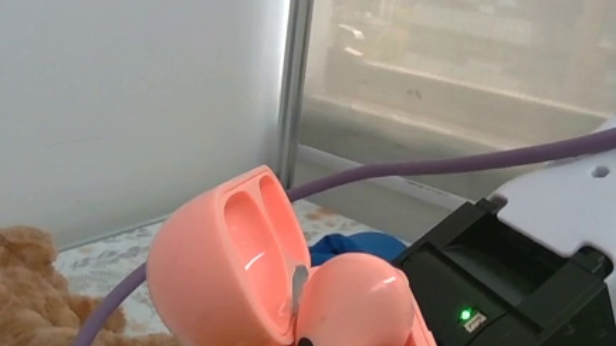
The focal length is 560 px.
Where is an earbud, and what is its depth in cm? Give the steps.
Position in the image: (356, 308)
Endpoints: (297, 314), (413, 314)
Size in pixels = 413 - 297 = 116 px
Actual size ≈ 1.5 cm
Distance = focal length × actual size / size in pixels = 560 × 1.5 / 116 = 7.2 cm
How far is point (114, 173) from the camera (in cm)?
81.6
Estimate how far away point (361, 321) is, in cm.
6.7
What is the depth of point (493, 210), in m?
0.21
